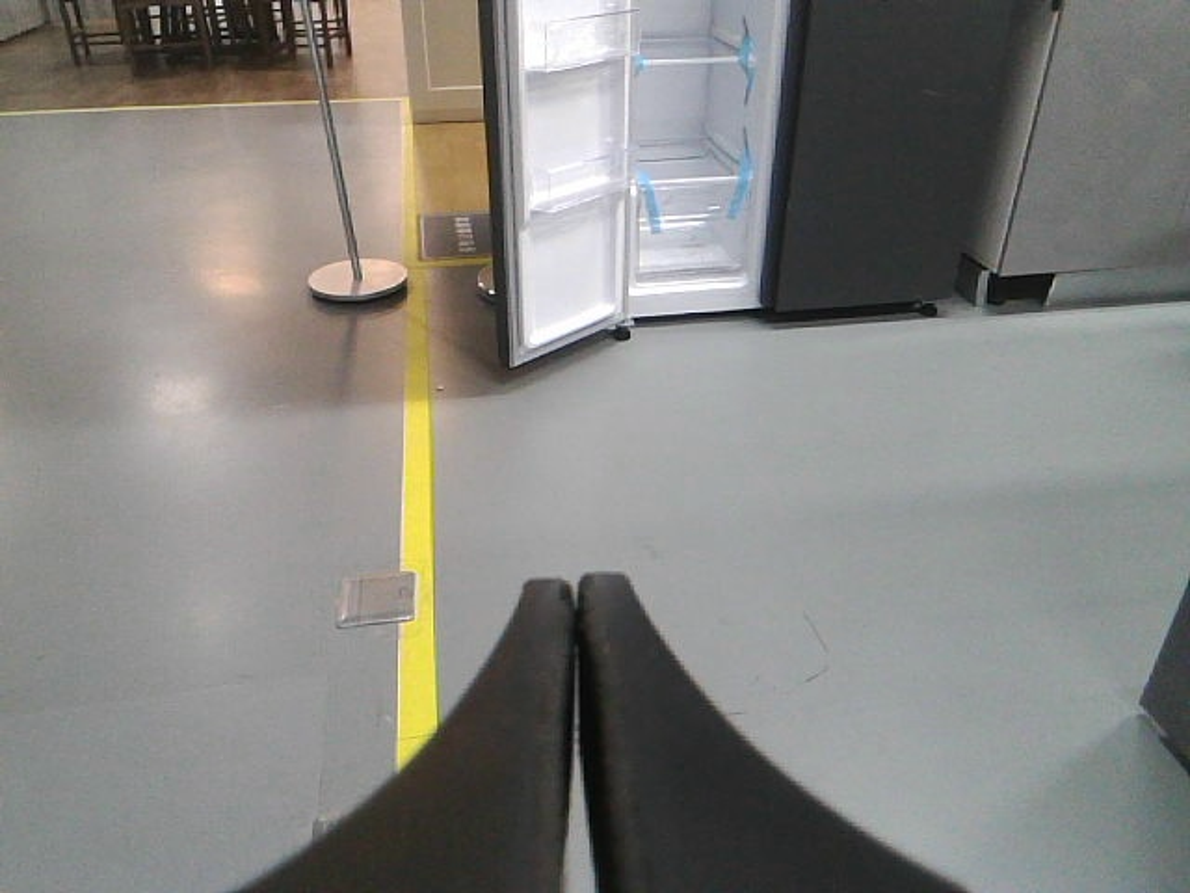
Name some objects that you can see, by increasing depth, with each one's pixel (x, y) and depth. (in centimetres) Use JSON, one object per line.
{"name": "gray metal cabinet", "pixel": [1090, 168], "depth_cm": 222.0}
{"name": "black refrigerator", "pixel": [649, 159], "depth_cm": 251.9}
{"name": "silver metal stand", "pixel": [354, 279], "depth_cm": 254.0}

